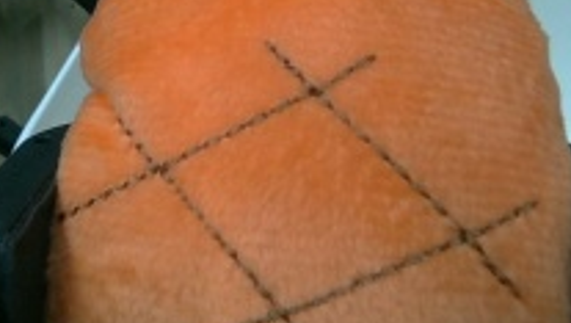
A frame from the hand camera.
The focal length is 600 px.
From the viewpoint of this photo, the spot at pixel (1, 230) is 0.064 metres away.
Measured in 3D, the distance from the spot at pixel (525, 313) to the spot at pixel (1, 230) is 0.057 metres.
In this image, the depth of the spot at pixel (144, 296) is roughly 0.067 metres.
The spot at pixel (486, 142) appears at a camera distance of 0.068 metres.
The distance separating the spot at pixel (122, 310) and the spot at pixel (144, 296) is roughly 0.003 metres.
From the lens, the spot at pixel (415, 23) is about 0.068 metres away.
